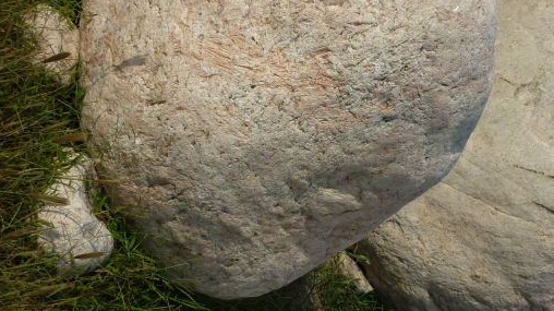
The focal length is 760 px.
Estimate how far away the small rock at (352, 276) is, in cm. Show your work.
Edge pixels: (339, 253), (367, 294)
Physical span ≈ 27.1 cm
Apparent span = √((367 - 339)² + (294 - 253)²) = 50 px
Depth = focal length · physical span / apparent span = 760 · 27.1 / 50 = 411.9 cm
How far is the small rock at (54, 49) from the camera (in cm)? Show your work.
Edge pixels: (47, 5), (63, 83)
Physical span ≈ 26.8 cm
Apparent span = √((63 - 47)² + (83 - 5)²) = 80 px
Depth = focal length · physical span / apparent span = 760 · 26.8 / 80 = 254.6 cm
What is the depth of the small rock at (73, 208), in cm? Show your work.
Edge pixels: (62, 173), (91, 270)
Physical span ≈ 32.3 cm
Apparent span = √((91 - 62)² + (270 - 173)²) = 101 px
Depth = focal length · physical span / apparent span = 760 · 32.3 / 101 = 243.0 cm
